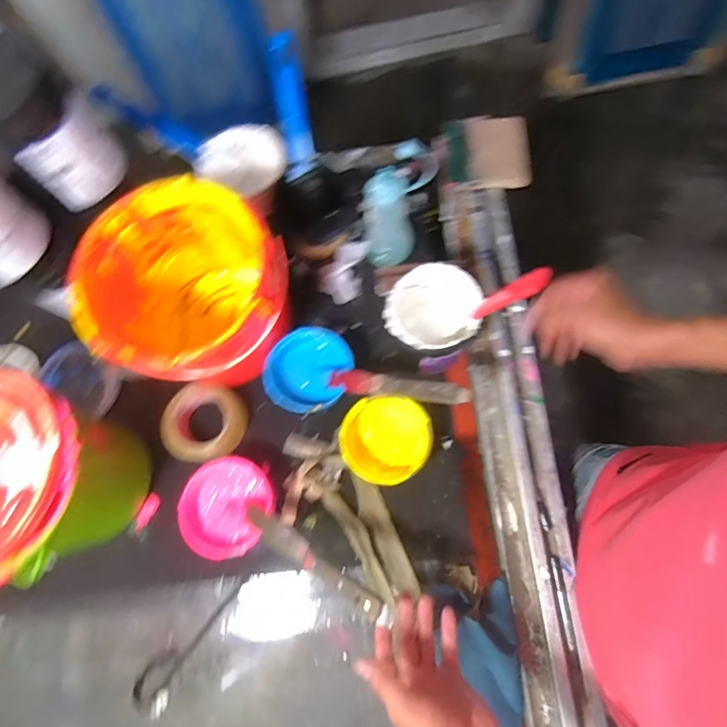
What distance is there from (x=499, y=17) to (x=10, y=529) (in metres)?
2.230

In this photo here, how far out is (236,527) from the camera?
23.57 inches

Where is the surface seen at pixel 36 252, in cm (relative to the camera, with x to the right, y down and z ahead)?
(-41.6, -14.1, 57.5)

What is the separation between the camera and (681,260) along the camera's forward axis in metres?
1.454

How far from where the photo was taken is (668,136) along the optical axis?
5.570ft

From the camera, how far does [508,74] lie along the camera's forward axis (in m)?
1.696

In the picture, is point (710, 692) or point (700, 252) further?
point (700, 252)

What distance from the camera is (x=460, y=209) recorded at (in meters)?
0.750

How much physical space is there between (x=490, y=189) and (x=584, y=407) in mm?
1053

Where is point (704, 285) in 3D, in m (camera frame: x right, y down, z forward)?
(1.047, -0.238, 1.386)

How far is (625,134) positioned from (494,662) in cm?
185.4

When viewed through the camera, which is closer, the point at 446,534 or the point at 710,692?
the point at 710,692

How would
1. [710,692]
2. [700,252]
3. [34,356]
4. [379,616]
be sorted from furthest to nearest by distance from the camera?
[700,252]
[34,356]
[379,616]
[710,692]

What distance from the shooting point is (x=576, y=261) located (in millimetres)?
1525

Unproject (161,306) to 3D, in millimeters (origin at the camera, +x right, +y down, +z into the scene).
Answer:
(-304, -86, 678)

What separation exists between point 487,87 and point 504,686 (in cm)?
189.1

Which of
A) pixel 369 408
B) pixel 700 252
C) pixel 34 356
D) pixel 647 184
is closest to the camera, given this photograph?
pixel 369 408

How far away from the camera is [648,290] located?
153.7 centimetres

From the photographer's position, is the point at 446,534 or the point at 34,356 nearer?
the point at 446,534

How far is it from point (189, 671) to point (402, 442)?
416 millimetres

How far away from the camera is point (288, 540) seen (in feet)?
1.759

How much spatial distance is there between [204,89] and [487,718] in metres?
1.738

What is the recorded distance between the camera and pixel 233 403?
666 millimetres
